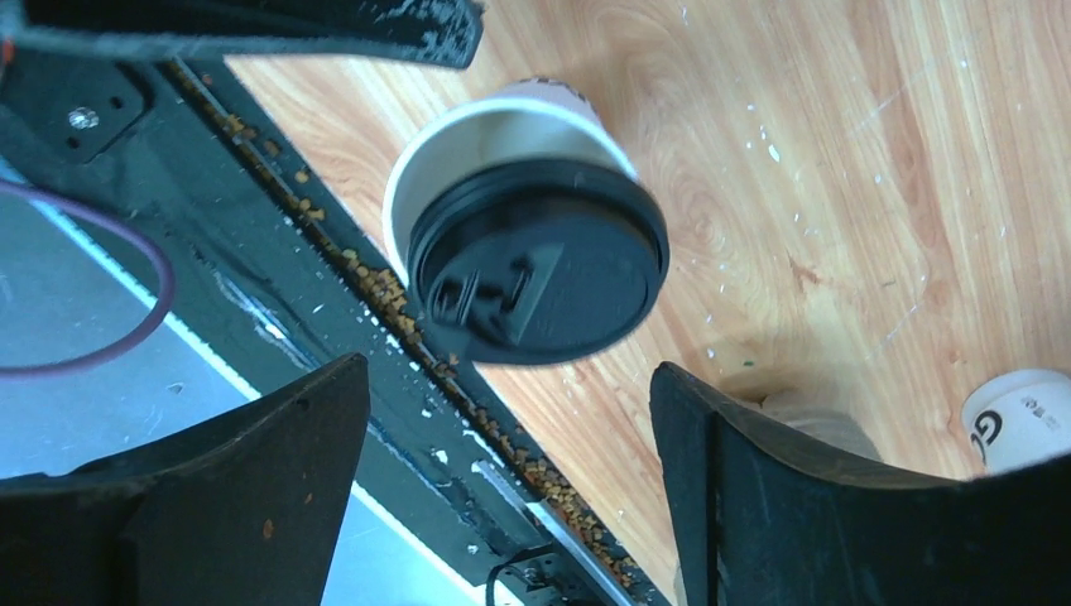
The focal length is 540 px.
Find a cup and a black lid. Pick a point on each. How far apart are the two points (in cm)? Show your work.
Cup: at (1017, 410), depth ≈ 30.1 cm
Black lid: at (541, 240), depth ≈ 16.2 cm
Difference in the image plane ≈ 28.2 cm
Depth difference = 30.1 - 16.2 = 13.9 cm
Straight-line distance = √(difference in the image plane² + depth difference²) = √(28.2² + 13.9²) = 31.4 cm
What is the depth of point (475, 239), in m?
0.159
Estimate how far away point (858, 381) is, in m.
0.336
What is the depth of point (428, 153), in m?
0.169
